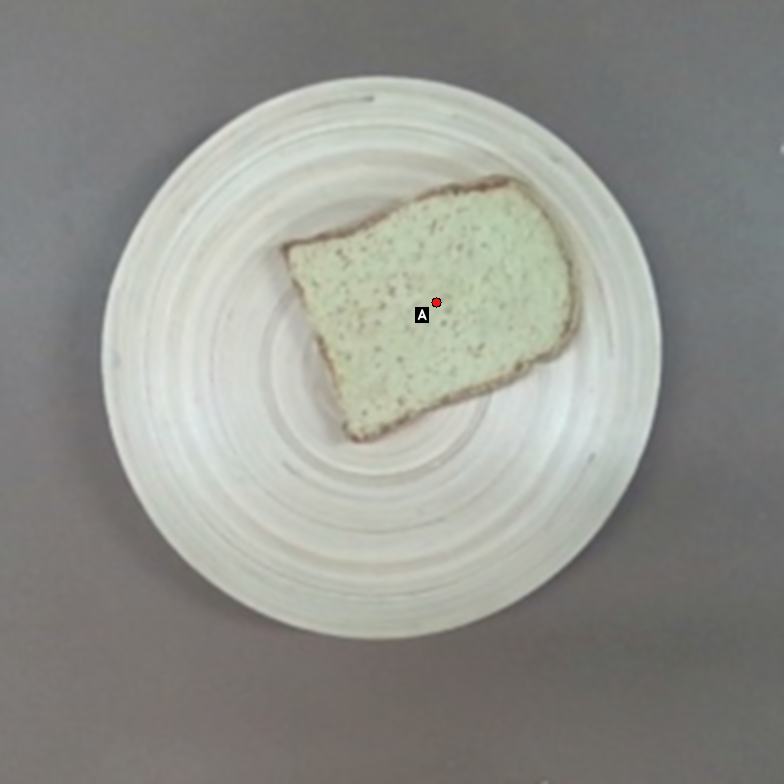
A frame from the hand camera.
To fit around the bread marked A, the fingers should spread 14.1 cm.
